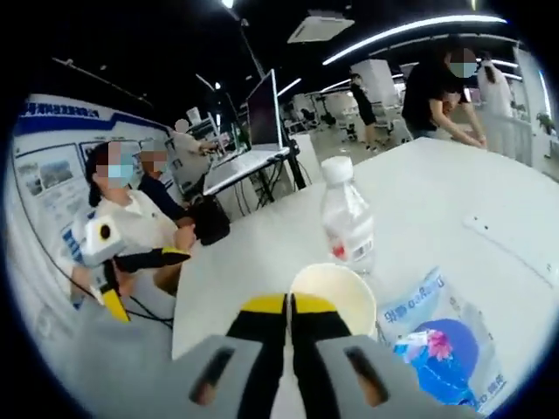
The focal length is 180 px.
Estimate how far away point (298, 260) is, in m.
0.329
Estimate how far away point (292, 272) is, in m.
0.306
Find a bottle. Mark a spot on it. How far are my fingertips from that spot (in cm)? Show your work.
Where the fingertips would meet: at (302, 287), depth ≈ 12.8 cm
Bottle: at (347, 220), depth ≈ 18.3 cm
Forward = object depth − fingertip depth = 18.3 − 12.8 = 5.5 cm
Right of the fingertips ≈ 5.0 cm
Down from the fingertips ≈ -4.7 cm
Total distance = √(forward² + right² + down²) = √(5.5² + 5.0² + (-4.7)²) = 8.8 cm
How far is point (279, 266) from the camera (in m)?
0.331
